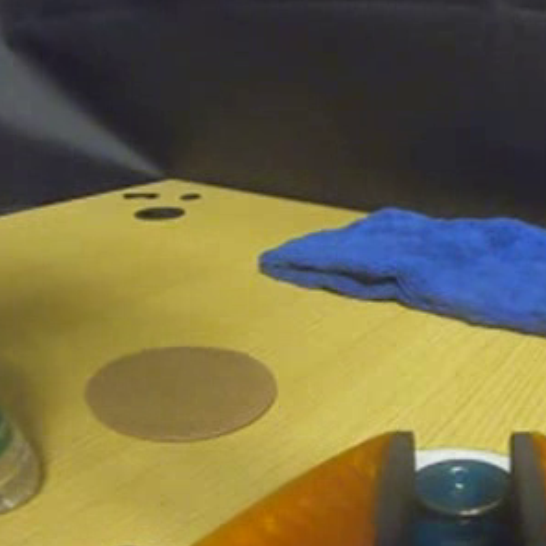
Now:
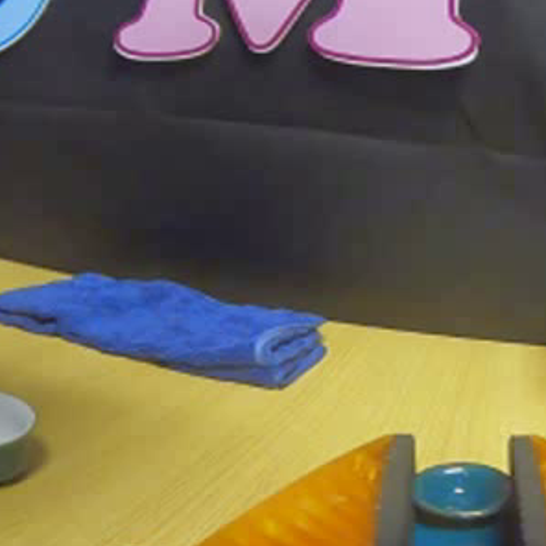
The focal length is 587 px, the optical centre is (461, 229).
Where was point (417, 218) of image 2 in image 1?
out of view
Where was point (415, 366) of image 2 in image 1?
out of view
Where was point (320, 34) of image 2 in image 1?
out of view
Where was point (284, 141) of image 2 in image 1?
out of view
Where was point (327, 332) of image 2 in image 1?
out of view
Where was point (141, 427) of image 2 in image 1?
out of view
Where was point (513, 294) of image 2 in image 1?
out of view
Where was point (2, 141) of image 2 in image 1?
[267, 49]
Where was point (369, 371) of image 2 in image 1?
out of view
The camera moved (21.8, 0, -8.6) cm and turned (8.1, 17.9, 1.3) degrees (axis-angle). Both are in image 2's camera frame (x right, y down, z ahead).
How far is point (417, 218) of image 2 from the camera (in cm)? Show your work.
Same point in image 1: out of view, so can't triangulate
Estimated depth ≈ 58.4 cm
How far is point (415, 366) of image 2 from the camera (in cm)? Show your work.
Same point in image 1: out of view, so can't triangulate
Estimated depth ≈ 53.5 cm
